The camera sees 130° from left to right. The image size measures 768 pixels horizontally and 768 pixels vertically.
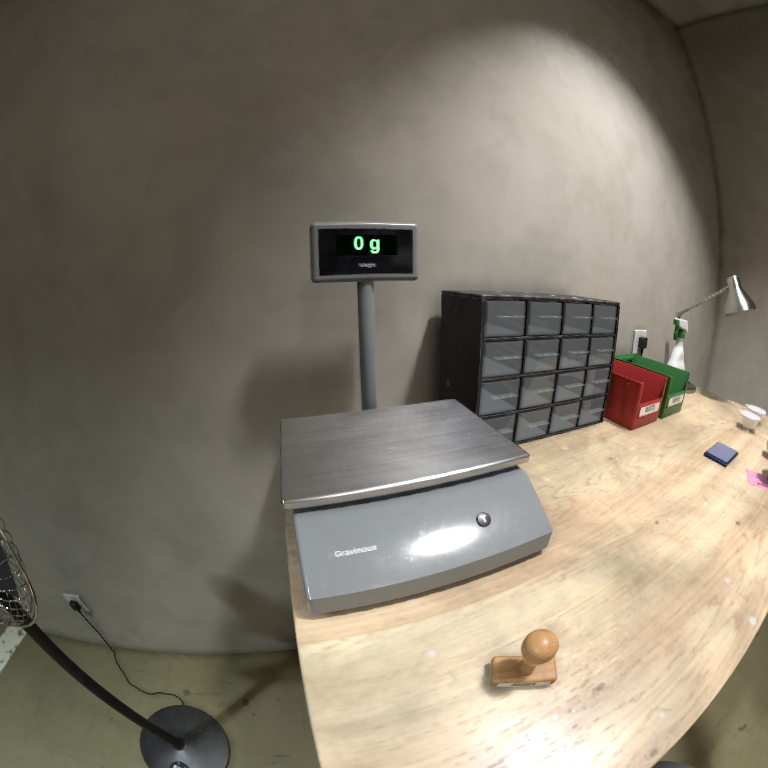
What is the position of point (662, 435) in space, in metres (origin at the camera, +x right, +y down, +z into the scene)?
(0.685, 0.127, 0.625)

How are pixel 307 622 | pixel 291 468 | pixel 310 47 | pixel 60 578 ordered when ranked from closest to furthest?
1. pixel 307 622
2. pixel 291 468
3. pixel 310 47
4. pixel 60 578

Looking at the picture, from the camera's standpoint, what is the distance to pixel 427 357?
2.414ft

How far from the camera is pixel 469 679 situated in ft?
0.714

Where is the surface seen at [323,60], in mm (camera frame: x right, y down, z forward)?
(-127, -682, 470)

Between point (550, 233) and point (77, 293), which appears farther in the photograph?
point (550, 233)

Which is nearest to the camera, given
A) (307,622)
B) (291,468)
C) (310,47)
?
(307,622)

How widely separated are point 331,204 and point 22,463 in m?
1.028

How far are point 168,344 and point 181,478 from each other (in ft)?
1.011

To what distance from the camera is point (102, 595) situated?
670 mm

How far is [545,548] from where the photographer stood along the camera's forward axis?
373mm

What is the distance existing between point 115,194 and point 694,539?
1177 mm

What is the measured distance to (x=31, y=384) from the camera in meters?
0.479

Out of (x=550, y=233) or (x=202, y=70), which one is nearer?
(x=202, y=70)

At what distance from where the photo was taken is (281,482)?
369 mm

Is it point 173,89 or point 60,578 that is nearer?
point 173,89

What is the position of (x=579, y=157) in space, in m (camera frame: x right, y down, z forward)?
(0.551, -0.638, 0.688)

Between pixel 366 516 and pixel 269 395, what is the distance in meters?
0.400

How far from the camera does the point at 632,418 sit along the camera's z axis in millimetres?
656

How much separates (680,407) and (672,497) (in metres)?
0.516

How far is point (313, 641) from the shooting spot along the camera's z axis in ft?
0.866

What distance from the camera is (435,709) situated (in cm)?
19.1

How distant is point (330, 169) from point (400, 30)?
438 mm
